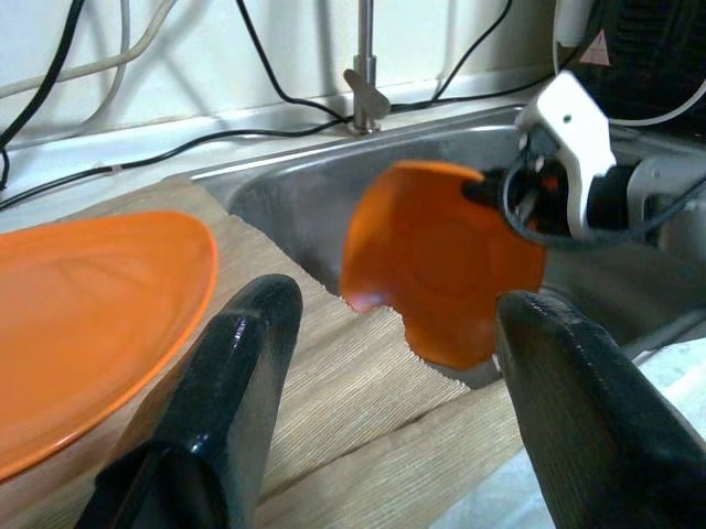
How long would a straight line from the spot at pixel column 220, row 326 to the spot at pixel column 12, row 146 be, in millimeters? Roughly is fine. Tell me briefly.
Estimated: 486 millimeters.
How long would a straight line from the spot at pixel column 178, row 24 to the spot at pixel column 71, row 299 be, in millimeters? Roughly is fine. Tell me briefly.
Estimated: 329 millimeters.
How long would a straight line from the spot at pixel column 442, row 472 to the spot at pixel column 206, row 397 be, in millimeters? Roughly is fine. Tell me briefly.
Estimated: 152 millimeters.
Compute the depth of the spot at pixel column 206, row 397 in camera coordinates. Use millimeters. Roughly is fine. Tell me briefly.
62 millimeters from the camera.
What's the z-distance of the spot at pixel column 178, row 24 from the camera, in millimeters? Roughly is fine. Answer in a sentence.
Its depth is about 464 millimeters.
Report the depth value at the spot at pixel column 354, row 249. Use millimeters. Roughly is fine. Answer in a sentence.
It's roughly 366 millimeters from the lens.
